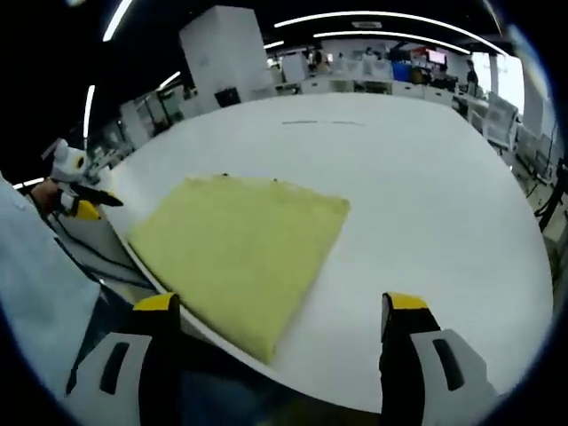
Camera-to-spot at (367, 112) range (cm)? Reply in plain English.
Around 53.4cm.
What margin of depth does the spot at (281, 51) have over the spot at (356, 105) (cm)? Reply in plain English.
My estimate is 348.1cm.
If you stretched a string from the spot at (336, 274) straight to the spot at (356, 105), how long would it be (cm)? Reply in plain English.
Roughly 72.7cm in a straight line.
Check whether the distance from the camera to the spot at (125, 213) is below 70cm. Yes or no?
yes
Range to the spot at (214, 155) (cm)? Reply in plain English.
It's 49.0cm away.
